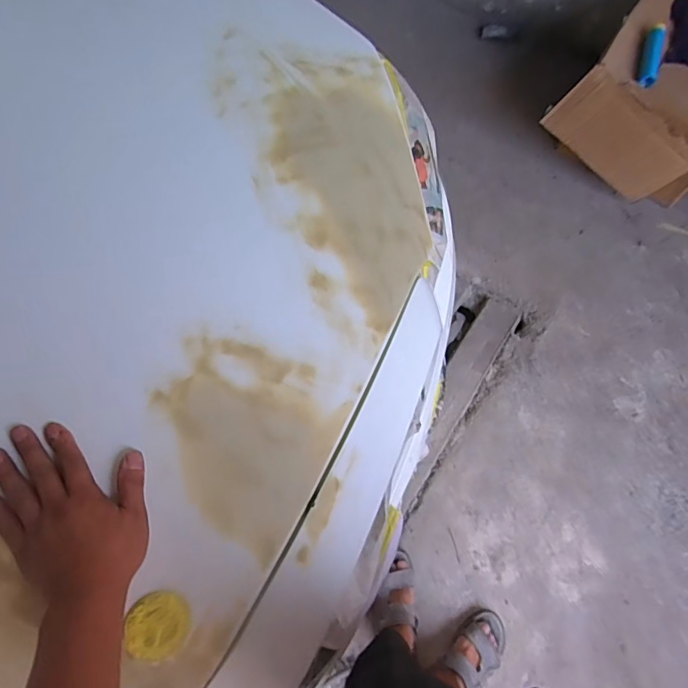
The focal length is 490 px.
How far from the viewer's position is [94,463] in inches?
17.61

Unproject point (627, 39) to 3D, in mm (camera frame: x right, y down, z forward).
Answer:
(779, -834, 1331)

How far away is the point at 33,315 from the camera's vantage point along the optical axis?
0.48 meters

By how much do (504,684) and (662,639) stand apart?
398 millimetres

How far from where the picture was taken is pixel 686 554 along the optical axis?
1.21 metres

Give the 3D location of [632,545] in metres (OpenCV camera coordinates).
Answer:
(0.727, 0.508, 1.221)

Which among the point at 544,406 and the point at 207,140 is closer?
the point at 207,140

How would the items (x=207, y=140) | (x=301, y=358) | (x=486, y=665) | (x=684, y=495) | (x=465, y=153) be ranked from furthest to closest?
(x=465, y=153), (x=684, y=495), (x=486, y=665), (x=207, y=140), (x=301, y=358)

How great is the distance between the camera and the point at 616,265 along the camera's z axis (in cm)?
152.0

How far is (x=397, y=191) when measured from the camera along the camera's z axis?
64.0cm

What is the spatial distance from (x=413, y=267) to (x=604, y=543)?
1.02m

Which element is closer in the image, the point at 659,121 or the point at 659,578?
the point at 659,578

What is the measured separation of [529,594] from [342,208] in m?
1.08

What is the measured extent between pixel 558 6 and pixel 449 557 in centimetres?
183.5

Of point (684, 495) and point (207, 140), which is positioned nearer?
point (207, 140)

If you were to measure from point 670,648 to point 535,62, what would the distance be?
1.92 metres

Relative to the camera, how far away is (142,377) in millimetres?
484

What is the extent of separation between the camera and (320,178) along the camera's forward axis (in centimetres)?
59.6

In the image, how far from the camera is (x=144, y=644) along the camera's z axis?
0.42 m

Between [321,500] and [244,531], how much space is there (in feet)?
0.35

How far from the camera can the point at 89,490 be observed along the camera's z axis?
417 millimetres

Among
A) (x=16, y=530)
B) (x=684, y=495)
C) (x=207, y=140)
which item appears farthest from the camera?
(x=684, y=495)

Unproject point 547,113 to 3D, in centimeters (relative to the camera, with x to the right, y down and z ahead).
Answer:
(62.0, -70.2, 147.9)
